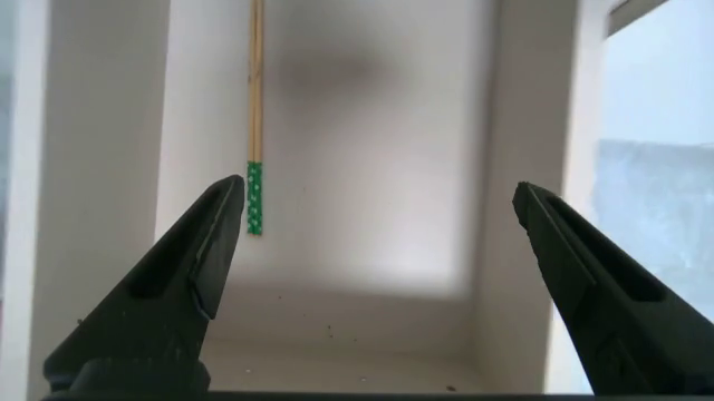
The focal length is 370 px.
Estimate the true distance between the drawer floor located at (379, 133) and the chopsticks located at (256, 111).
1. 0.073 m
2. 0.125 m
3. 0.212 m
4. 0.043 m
2
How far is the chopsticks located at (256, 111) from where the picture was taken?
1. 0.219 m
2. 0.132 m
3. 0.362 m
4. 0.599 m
3
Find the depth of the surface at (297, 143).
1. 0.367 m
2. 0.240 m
1
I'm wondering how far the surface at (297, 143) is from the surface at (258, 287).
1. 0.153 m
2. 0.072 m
1
